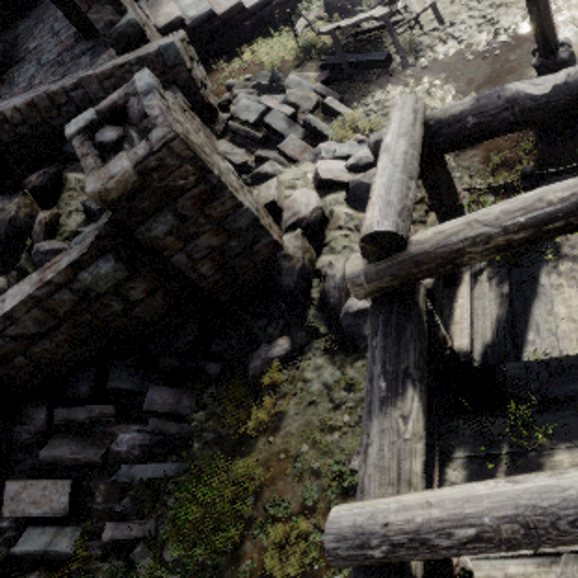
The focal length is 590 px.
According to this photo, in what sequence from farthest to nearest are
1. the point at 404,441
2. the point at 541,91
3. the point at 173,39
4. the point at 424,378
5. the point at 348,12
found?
the point at 348,12 > the point at 173,39 > the point at 541,91 > the point at 424,378 > the point at 404,441

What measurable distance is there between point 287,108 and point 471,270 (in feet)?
19.1

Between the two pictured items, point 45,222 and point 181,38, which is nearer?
point 45,222

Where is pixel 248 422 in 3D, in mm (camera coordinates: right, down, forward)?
(-499, 1862, 8589)

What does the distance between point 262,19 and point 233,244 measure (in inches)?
394

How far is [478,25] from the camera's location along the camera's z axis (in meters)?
11.5

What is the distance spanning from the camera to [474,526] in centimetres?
341

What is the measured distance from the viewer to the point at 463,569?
5576 mm

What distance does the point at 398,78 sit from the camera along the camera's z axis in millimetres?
11927

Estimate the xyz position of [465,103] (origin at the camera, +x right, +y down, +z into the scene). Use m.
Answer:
(2.00, -2.09, 6.37)

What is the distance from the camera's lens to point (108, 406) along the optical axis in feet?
29.9

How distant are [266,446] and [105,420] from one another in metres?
2.56

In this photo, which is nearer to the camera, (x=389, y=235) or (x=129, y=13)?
(x=389, y=235)

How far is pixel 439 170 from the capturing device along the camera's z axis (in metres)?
7.10

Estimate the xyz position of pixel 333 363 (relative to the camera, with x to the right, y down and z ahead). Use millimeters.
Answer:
(701, 1053, 8563)

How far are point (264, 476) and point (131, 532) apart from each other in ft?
5.99

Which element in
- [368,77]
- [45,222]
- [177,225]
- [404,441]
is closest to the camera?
[404,441]

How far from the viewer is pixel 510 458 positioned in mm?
6251

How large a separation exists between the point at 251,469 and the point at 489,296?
12.6 feet

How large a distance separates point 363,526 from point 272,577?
3558 millimetres

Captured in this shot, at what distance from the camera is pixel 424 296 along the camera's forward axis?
214 inches

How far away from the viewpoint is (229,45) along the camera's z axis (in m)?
16.3

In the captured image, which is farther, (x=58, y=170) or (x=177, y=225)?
(x=58, y=170)
